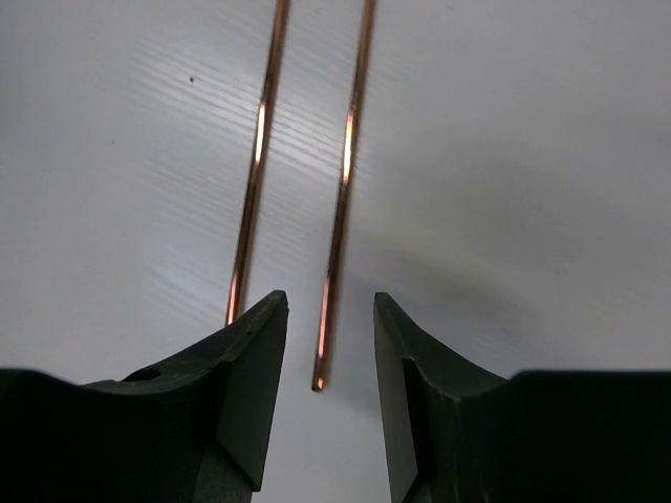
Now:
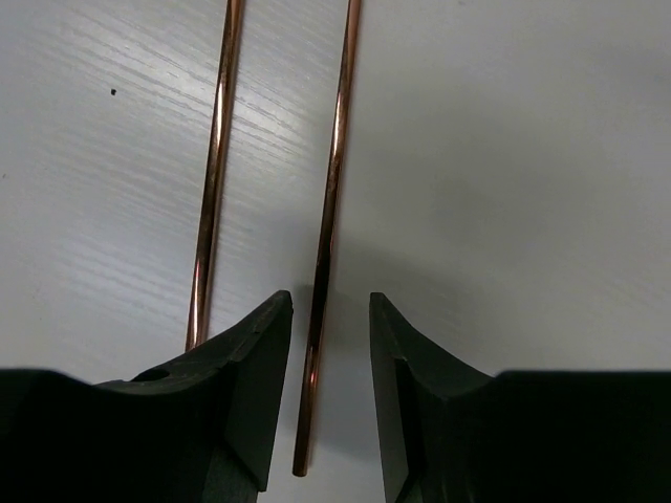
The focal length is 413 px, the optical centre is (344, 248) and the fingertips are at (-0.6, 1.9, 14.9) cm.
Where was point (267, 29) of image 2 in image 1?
[300, 57]
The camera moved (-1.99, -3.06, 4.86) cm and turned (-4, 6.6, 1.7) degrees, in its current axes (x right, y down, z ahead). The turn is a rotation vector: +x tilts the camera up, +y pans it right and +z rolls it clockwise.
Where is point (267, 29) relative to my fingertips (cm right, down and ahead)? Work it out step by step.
Same point in image 1: (300, 57)
Lens distortion: small
With the camera's turn undone = (300, 57) rotated by (4, -6.6, -1.7) degrees = (242, 19)
Disparity in x = 242 - 267 = -25 px
Pixels from centre = 242 - 344 = -102 px
Depth = (focal length · move right - pixels from centre · move ahead) / disparity = (413 · (-1.99) - (-102) · 4.86) / (-25) = (-821.87 - (-495.72)) / (-25) = -326.15 / (-25) = 13.0 cm
Right of the camera = (x - centre x) · depth / focal length = (267 - 344) · 13.0 / 413 = -2.4 cm
Down from the camera = (y - centre y) · depth / focal length = (29 - 248) · 13.0 / 413 = -6.9 cm
From the fingertips = (right, down, depth) - fingertips = (-2.4, -6.9, 13.0) - (-0.6, 1.9, 14.9) = (-1.8, -8.8, -1.9) cm
Is that point where the fingertips would close? no
